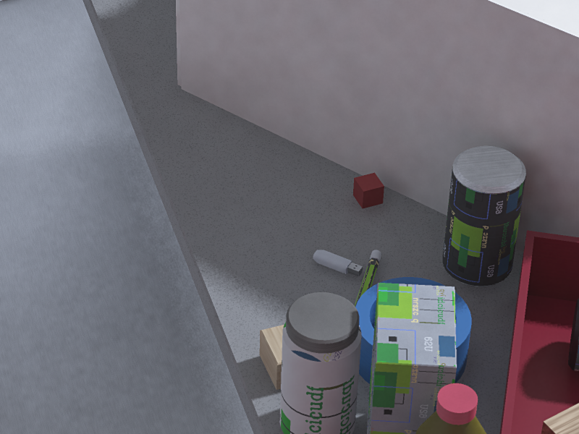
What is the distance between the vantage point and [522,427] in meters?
1.503

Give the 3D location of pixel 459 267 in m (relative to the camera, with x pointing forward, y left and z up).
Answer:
(1.625, -0.157, -0.046)

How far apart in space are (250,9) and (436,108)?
0.719ft

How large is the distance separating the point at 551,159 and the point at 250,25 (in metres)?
0.342

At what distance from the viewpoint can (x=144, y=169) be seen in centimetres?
293.8

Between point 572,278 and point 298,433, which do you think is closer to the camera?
point 298,433

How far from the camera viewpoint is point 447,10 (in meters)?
1.570

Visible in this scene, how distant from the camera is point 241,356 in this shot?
156.2 cm

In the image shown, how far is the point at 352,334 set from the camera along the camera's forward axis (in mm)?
1405

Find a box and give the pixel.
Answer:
(410, 355)

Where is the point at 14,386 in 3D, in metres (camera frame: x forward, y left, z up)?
(2.560, 0.401, -0.247)

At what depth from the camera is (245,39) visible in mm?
1753

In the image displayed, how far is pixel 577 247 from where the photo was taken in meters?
1.579

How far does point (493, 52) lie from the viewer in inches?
61.53

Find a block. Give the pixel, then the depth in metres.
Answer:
(368, 190), 1.705 metres

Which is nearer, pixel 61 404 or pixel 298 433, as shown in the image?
pixel 298 433

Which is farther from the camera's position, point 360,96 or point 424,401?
point 360,96

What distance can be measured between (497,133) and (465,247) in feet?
0.359

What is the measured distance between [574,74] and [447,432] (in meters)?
0.374
